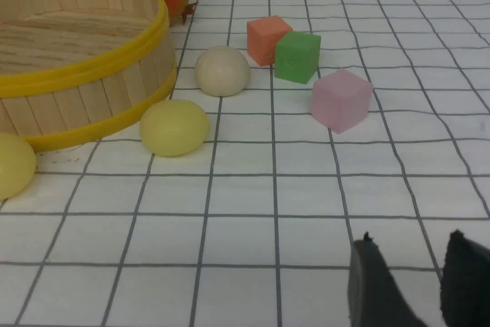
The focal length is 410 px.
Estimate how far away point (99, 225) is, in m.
0.28
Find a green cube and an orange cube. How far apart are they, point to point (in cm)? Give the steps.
Green cube: pixel (297, 53), depth ≈ 38.1 cm
Orange cube: pixel (267, 28), depth ≈ 40.1 cm
Offset across the image ≈ 4.0 cm
Depth offset = 40.1 − 38.1 = 2.0 cm
Total distance = √(offset across the image² + depth offset²) = √(4.0² + 2.0²) = 4.5 cm
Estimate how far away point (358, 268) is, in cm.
9.7
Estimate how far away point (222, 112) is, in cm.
37.1
